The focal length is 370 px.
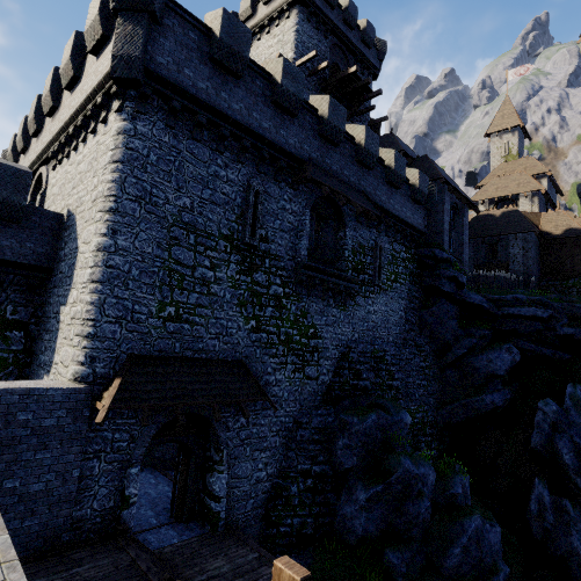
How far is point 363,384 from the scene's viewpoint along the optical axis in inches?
731

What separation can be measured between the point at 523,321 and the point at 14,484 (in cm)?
2816

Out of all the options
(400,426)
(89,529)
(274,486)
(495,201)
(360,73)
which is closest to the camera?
(89,529)

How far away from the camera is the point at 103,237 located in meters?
10.2

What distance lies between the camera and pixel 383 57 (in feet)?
105

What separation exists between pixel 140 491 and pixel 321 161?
619 inches

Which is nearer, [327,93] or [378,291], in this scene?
[378,291]

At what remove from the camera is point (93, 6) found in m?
11.6

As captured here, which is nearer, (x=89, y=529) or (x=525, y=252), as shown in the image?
(x=89, y=529)

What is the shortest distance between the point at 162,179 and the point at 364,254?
1181 centimetres

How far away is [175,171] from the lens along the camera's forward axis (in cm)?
1167

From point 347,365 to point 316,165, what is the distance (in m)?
9.42

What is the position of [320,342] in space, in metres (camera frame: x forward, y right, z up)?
(17.02, 1.30, -2.31)

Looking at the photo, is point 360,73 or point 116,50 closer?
point 116,50

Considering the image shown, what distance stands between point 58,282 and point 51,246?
1655mm

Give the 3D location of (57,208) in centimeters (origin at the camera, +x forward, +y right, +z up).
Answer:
(1397, -935, 331)

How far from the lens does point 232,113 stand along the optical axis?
42.5 feet

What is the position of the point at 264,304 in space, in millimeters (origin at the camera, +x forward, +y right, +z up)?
(14525, -1040, -518)

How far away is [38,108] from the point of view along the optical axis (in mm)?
17291

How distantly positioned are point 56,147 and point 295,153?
1006 centimetres

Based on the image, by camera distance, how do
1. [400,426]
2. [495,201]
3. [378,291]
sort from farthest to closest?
[495,201] > [378,291] > [400,426]

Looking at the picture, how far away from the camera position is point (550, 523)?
1845cm

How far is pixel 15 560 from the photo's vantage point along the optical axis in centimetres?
410
